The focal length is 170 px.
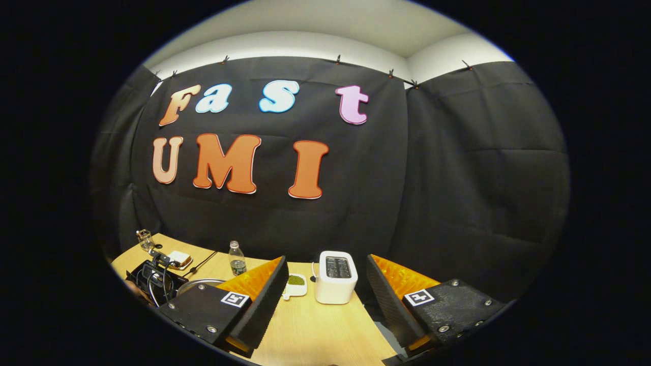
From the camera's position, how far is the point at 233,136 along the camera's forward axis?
0.649 m

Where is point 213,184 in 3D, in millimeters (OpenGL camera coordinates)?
(-524, 81, -685)

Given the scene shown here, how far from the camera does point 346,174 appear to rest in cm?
80.9

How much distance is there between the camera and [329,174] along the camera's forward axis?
794 millimetres

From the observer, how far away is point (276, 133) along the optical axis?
0.689 meters

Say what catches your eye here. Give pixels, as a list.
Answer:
- toaster [335, 277]

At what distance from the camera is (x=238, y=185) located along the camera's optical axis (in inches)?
28.24

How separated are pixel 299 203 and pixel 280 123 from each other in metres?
0.437

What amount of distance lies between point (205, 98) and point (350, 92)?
0.748 meters

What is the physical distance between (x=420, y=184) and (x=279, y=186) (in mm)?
700

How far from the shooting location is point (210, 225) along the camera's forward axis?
736mm

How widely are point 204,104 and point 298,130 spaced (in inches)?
21.36

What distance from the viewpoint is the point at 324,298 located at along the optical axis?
49.4 centimetres

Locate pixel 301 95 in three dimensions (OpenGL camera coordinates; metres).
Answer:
(-0.097, 0.557, -0.651)

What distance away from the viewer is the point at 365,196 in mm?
840
